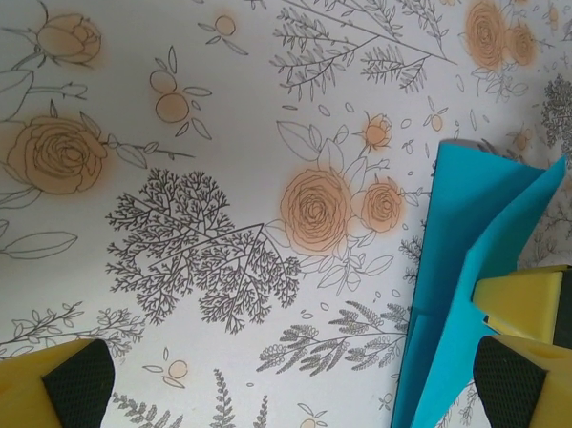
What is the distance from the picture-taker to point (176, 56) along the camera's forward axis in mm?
144

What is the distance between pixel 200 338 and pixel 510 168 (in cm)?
20.8

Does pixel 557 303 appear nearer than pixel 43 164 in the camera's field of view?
No

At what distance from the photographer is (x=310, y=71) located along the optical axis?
0.174 meters

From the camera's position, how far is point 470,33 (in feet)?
0.762

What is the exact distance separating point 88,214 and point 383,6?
0.176 metres

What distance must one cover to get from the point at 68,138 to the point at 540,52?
12.32 inches

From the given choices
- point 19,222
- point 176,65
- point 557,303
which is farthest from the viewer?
point 557,303

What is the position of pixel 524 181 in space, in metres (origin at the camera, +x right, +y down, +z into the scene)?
(0.151, -0.020, 0.233)

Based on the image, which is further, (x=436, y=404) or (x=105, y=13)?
(x=436, y=404)

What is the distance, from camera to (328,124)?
0.589 ft

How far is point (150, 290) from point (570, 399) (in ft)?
0.415

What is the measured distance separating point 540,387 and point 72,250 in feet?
0.448

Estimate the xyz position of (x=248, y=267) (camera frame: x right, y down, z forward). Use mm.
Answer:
(-16, 23, 160)

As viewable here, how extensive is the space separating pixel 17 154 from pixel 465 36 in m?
0.244

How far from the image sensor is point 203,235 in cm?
15.0

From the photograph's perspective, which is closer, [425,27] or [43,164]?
[43,164]

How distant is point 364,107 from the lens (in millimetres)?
190

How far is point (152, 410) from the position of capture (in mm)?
141

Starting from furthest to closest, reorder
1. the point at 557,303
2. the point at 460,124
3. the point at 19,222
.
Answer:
the point at 460,124
the point at 557,303
the point at 19,222

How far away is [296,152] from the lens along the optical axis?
6.73 inches

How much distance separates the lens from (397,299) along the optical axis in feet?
0.670

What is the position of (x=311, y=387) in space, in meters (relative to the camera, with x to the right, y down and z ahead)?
(0.012, 0.084, 0.177)
